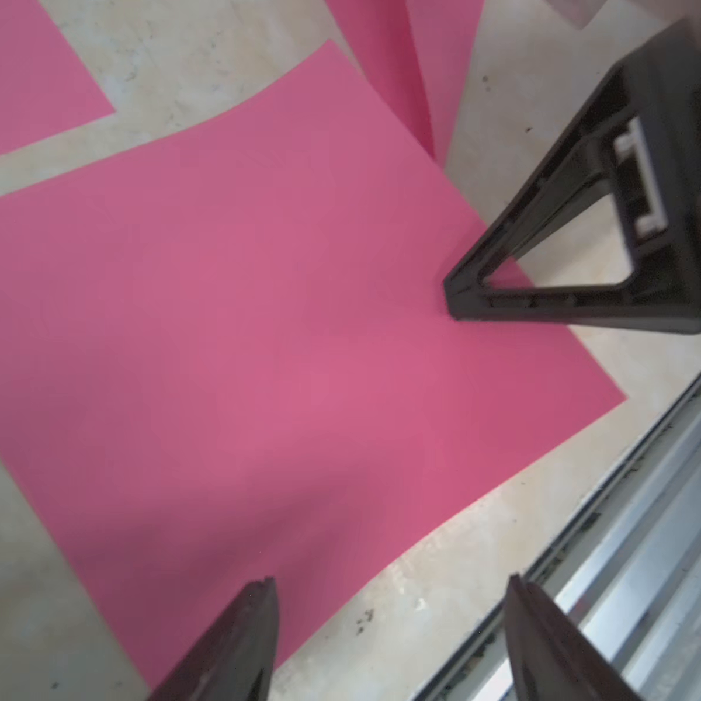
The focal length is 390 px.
For the arm to point straight at the pink paper seen at (232, 395), its up/down shift in the gripper's own frame is 1.2 cm up.
The left/right displacement of the pink paper seen at (232, 395) relative to the tool tip is 5.4 cm left.
For the fingertips to be even with the pink paper seen at (232, 395), the arm must advance 6.4 cm.
